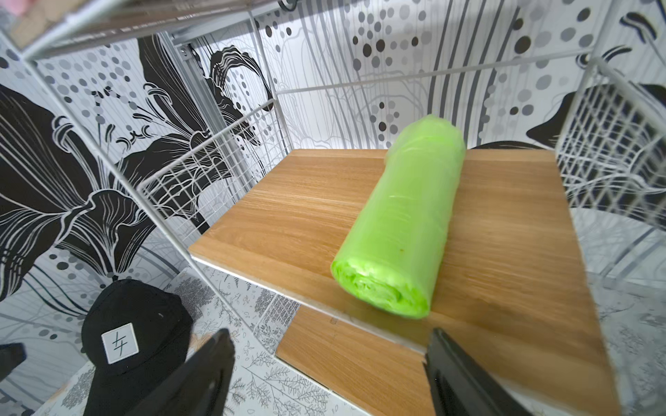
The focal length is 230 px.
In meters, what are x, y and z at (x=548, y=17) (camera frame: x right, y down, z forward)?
(0.232, -0.188, 0.247)

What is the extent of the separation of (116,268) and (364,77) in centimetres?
64.4

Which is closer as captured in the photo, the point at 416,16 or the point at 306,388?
the point at 416,16

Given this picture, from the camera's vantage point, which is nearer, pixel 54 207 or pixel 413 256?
pixel 413 256

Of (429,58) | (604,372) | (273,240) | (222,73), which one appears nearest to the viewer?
(604,372)

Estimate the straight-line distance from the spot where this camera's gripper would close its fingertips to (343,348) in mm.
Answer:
297

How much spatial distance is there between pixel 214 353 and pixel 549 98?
40.7 cm

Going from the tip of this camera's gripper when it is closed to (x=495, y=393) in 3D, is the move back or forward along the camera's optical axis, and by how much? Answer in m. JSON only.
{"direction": "back", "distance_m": 0.032}

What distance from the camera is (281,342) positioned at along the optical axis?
381 mm

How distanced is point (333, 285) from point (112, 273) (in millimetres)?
614

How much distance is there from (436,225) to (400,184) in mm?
30

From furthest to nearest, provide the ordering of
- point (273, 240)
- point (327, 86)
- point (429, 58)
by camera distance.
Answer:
point (327, 86)
point (429, 58)
point (273, 240)

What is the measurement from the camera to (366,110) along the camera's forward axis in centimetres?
41.3

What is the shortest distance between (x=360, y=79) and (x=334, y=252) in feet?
1.03

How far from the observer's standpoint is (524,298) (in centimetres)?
12.3

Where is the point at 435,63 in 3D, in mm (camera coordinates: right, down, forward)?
(146, -186, 321)

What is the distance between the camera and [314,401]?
32.4cm

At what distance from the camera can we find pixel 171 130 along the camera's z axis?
1.855ft

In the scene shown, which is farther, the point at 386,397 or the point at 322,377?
the point at 322,377

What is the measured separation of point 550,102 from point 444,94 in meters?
0.12

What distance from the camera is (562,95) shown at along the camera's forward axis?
0.28 metres

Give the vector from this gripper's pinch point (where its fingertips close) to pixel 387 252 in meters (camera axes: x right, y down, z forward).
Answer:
(0.027, -0.031, 0.017)

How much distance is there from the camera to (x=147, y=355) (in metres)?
0.40

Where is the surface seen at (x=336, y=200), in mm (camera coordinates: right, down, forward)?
(6, -7, 228)

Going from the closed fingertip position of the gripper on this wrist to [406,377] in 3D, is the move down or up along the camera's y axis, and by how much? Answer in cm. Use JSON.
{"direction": "down", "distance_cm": 15.9}

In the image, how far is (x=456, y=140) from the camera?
0.17 m

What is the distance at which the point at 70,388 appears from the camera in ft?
1.40
